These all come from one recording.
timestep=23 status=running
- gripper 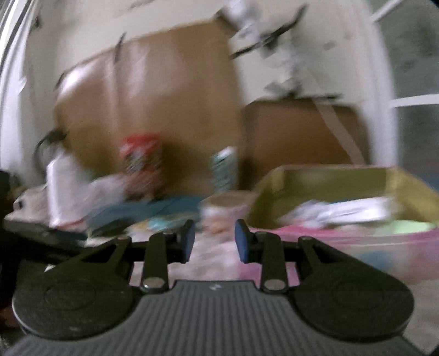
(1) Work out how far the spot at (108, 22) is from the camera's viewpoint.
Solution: ~54.4 centimeters.
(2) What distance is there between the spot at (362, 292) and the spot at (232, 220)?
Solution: ~25.0 centimeters.
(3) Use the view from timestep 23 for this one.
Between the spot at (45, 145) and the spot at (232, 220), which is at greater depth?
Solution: The spot at (45, 145).
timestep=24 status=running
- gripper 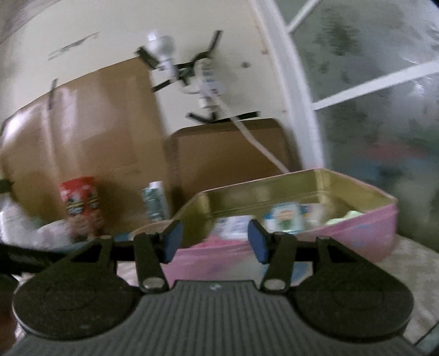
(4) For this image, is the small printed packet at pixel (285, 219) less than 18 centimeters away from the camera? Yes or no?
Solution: No.
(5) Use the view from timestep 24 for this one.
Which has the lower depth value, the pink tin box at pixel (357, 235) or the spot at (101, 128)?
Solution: The pink tin box at pixel (357, 235).
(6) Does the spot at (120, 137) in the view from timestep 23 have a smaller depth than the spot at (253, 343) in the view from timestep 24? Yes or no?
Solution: No.
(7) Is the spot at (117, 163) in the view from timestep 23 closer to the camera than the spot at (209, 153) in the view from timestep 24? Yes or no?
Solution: No.
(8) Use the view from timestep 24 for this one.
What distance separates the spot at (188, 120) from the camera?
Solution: ~58.8 centimeters.
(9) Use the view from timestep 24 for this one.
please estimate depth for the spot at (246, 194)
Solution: ~47.5 centimeters.
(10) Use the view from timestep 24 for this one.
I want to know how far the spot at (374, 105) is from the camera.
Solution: ~30.3 centimeters.
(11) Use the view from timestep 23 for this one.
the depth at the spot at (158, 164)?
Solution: ~55.3 centimeters.
